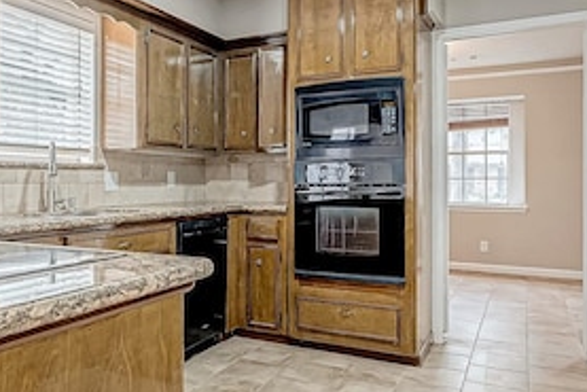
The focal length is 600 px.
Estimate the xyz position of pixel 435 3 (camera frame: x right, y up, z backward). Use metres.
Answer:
(0.93, 1.31, -4.17)

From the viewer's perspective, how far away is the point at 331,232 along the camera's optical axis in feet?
13.4

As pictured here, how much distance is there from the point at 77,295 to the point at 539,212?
7.18 meters

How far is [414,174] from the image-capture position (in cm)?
389

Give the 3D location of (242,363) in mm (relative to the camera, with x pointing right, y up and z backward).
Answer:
(-334, -1004, -3748)

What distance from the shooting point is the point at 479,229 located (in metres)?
7.69

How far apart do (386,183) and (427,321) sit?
3.38 feet

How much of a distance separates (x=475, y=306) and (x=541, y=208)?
2110mm

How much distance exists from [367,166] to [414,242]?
0.54 meters

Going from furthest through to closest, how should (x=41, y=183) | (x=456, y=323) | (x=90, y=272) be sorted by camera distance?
(x=456, y=323) > (x=41, y=183) > (x=90, y=272)

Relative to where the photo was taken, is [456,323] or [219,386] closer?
[219,386]

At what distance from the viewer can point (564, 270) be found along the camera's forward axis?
732 cm

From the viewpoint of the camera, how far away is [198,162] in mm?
4847

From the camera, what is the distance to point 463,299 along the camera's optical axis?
610 centimetres

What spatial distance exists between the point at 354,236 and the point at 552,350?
156 centimetres

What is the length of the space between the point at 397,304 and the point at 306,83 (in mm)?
1525

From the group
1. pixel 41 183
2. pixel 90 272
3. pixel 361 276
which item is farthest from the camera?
pixel 361 276

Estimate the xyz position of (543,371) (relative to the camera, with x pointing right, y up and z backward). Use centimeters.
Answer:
(143, -102, -397)

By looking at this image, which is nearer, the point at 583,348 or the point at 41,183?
the point at 41,183

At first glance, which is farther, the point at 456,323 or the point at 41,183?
the point at 456,323

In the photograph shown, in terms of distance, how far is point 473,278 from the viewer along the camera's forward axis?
24.2 feet

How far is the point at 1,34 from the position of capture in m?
2.85

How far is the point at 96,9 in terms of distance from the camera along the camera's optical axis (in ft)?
10.8
